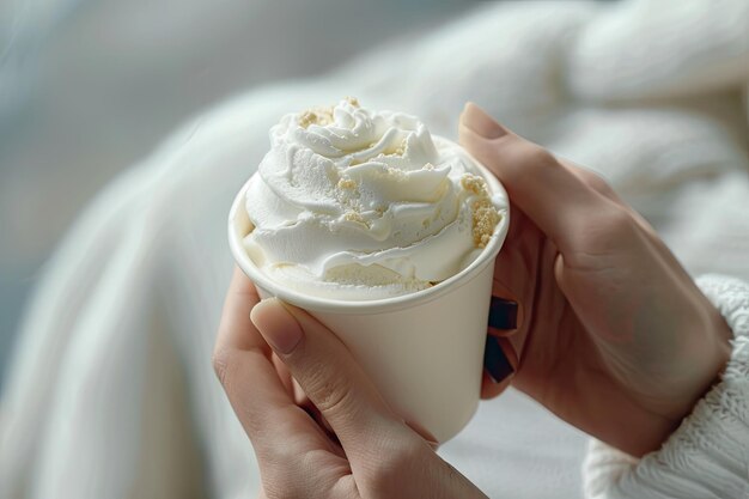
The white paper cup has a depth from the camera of 36.9 centimeters.
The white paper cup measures 9.1 centimeters across.
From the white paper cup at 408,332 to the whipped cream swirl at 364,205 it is 4.2 centimeters.
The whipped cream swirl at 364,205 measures 7.7 centimeters across.
